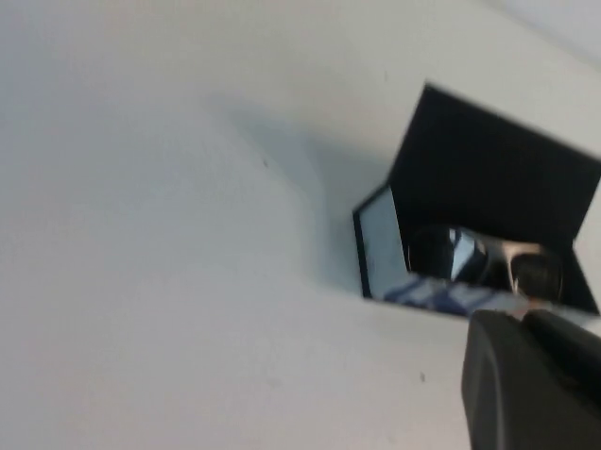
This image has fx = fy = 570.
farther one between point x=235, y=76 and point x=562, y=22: point x=562, y=22
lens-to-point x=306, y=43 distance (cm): 42.2
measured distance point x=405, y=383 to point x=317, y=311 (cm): 5.6
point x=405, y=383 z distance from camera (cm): 28.1
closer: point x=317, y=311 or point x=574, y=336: point x=574, y=336
